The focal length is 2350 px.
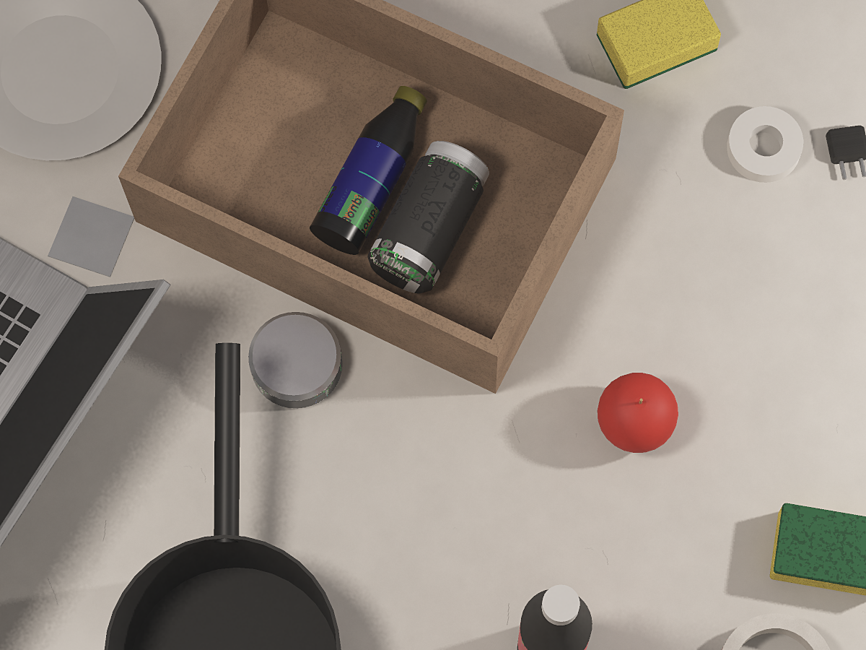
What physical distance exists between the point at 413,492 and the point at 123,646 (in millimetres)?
296

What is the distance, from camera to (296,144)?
224.7cm

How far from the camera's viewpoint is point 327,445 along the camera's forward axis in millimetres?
2161

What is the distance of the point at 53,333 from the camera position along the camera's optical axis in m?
2.184

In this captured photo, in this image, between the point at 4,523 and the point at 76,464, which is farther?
the point at 76,464

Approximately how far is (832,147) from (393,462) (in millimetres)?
513

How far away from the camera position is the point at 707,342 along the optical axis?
7.174ft

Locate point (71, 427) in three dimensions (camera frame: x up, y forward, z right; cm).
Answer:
(-8.6, 196.4, -30.2)

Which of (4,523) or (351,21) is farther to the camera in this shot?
(351,21)

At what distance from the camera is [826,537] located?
209.6 cm

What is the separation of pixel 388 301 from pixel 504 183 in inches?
8.72

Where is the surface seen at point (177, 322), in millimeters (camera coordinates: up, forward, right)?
(2, 2198, -239)

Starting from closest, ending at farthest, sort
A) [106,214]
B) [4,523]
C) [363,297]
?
[4,523]
[363,297]
[106,214]

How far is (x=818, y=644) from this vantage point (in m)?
2.078

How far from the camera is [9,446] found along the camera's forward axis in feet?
6.812

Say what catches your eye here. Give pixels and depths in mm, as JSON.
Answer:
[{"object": "plug", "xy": [847, 146], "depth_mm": 2225}, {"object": "tile", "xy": [91, 236], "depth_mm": 2222}]

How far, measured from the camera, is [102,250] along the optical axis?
221.7cm

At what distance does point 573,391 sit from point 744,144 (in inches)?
11.39
